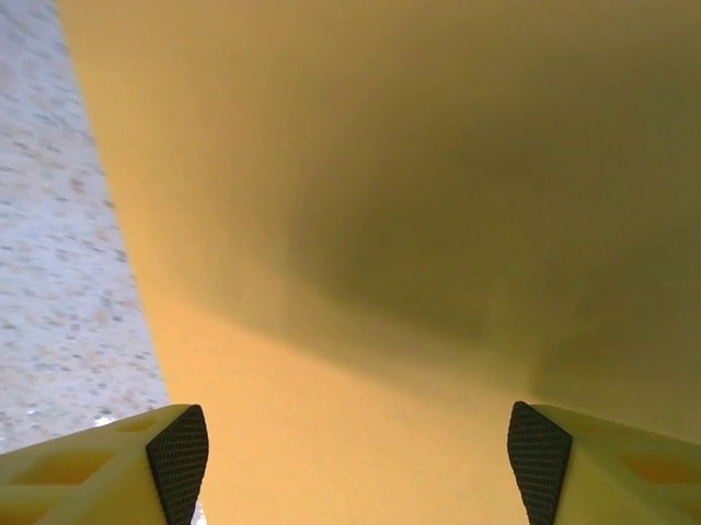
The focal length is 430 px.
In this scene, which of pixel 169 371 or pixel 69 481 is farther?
pixel 169 371

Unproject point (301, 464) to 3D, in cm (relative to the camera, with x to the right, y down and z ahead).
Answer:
(-1.5, 6.0, 13.0)

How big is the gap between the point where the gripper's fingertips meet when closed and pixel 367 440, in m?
0.032

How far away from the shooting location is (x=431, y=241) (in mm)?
103

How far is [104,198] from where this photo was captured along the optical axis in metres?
0.128

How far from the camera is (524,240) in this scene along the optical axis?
0.097 meters

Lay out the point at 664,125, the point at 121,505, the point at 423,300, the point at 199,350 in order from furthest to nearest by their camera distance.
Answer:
the point at 199,350 → the point at 423,300 → the point at 664,125 → the point at 121,505

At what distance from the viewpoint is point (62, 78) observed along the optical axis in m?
0.122

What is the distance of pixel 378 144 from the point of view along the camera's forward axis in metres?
0.101

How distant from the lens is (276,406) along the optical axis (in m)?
0.128

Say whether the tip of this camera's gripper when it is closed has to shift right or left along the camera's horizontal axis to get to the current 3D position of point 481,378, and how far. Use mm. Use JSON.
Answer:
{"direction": "right", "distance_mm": 31}

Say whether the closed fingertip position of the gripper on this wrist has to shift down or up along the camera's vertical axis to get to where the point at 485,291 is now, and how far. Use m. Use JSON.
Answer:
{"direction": "up", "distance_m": 0.029}

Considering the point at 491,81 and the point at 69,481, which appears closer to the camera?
the point at 69,481

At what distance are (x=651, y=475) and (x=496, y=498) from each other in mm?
54

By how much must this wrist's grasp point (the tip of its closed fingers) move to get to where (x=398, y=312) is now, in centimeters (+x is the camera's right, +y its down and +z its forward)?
(1.0, -2.3, 1.6)

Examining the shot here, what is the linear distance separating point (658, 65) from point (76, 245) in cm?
16.0

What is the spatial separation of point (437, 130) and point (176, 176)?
7.2 centimetres

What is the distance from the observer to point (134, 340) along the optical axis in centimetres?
13.8

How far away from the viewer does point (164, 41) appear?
0.110 meters

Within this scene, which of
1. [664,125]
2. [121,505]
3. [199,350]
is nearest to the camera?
[121,505]

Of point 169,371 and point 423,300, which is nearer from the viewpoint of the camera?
point 423,300

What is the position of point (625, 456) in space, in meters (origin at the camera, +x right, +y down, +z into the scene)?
(0.044, 0.030, 0.068)

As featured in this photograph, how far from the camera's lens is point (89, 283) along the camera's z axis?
138 millimetres

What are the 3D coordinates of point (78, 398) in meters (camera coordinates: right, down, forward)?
(-0.098, 0.047, 0.152)

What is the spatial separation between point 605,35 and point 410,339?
0.078 meters

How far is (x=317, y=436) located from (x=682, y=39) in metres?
0.127

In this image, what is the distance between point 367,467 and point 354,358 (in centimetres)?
3.4
